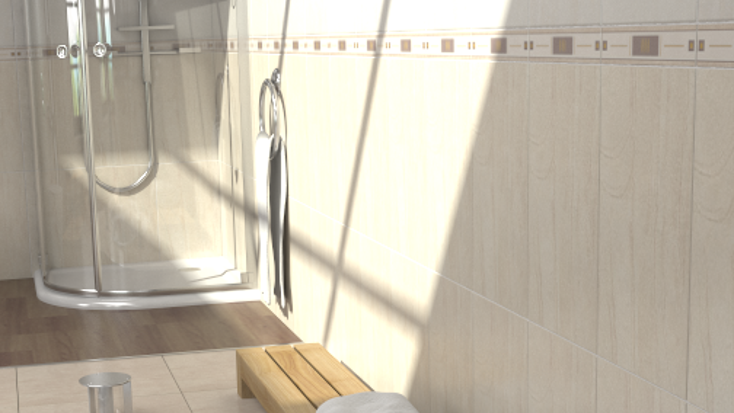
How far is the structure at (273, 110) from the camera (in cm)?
469.5
